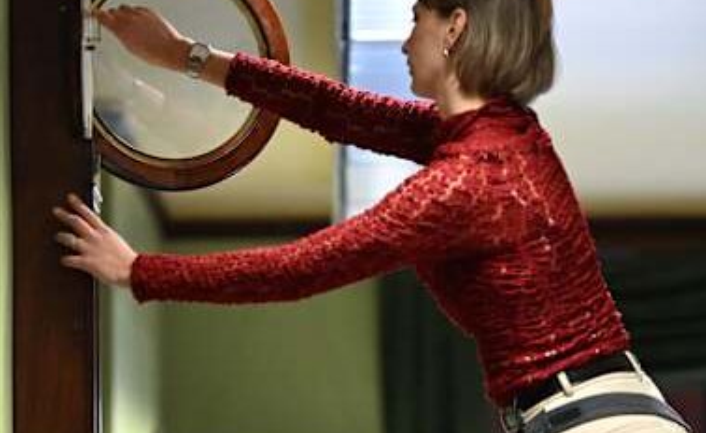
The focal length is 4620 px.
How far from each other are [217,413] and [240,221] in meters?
0.91

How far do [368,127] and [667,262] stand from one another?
42.0 feet

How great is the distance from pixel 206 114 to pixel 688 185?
37.4 ft

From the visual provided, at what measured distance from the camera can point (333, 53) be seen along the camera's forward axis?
38.7 feet

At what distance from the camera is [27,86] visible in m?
6.26

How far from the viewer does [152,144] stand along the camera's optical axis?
6419 mm

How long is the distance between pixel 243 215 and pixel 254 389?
3.02 feet

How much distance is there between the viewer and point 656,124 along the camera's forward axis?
15.2 meters

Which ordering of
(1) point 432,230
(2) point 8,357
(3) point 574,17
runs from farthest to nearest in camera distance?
(3) point 574,17, (2) point 8,357, (1) point 432,230

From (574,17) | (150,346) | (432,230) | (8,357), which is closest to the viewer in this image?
(432,230)

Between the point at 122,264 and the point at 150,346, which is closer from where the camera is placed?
the point at 122,264

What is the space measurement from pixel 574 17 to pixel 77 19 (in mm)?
5992

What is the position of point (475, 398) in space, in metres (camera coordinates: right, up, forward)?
(0.50, -0.74, 18.90)

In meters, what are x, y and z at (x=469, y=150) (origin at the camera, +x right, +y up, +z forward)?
(0.14, 0.08, 5.38)

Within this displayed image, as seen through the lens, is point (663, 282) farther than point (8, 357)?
Yes

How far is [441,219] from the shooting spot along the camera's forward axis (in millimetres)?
5209

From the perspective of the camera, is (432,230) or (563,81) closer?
(432,230)

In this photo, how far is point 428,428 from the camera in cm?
1888

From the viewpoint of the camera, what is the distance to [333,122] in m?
6.11

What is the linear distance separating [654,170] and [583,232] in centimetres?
1170

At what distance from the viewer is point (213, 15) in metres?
6.33

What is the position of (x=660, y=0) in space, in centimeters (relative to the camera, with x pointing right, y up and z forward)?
(78, 55, 1178)

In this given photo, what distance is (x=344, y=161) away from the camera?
14.0m
